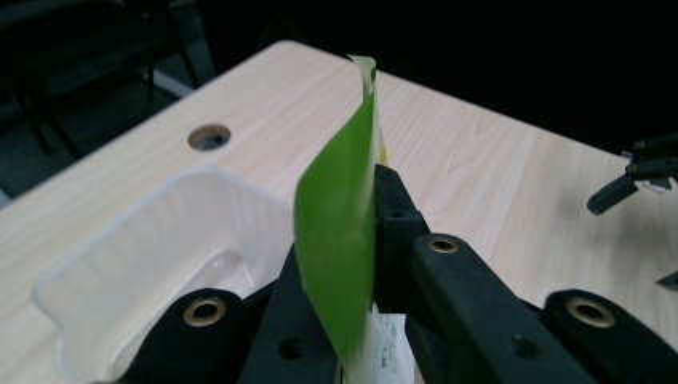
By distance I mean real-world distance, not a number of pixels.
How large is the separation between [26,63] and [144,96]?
64.6cm

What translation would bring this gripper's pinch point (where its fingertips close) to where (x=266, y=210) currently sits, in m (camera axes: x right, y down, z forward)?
(-0.061, 0.011, 0.132)

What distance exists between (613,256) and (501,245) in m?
0.10

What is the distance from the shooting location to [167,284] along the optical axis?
0.897 ft

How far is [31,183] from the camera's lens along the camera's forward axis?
1.18m

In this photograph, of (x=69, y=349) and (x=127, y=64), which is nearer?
(x=69, y=349)

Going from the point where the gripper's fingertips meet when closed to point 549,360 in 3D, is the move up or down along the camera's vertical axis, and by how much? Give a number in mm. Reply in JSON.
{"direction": "down", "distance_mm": 21}

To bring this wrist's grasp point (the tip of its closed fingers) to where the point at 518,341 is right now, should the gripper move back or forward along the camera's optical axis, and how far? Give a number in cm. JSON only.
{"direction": "back", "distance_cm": 6.0}

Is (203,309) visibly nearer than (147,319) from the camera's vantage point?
Yes

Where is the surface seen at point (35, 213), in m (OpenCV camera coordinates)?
(-0.291, 0.020, 0.330)

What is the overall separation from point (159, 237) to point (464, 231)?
0.873ft

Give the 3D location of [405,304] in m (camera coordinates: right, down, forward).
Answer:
(0.017, 0.029, 0.088)

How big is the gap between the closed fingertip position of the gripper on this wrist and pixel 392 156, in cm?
29.9

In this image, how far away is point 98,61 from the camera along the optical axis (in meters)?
0.92

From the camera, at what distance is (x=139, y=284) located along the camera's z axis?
0.822ft

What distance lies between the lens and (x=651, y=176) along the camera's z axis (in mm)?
293

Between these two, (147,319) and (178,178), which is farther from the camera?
(147,319)

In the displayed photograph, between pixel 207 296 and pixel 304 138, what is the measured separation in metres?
0.36

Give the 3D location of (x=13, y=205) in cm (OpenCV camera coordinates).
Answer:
(-31.6, 1.3, 33.4)

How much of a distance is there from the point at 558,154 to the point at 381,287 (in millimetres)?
425

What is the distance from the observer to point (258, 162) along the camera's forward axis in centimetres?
38.8

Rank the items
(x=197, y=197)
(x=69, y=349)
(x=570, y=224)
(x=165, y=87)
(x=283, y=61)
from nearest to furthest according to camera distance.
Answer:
(x=69, y=349), (x=197, y=197), (x=570, y=224), (x=283, y=61), (x=165, y=87)

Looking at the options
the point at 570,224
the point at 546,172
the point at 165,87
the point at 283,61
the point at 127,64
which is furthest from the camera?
the point at 165,87

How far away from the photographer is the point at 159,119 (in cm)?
43.3

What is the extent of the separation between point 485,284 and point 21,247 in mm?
392

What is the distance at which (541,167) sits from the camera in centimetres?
40.2

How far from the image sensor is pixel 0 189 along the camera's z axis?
1.16 m
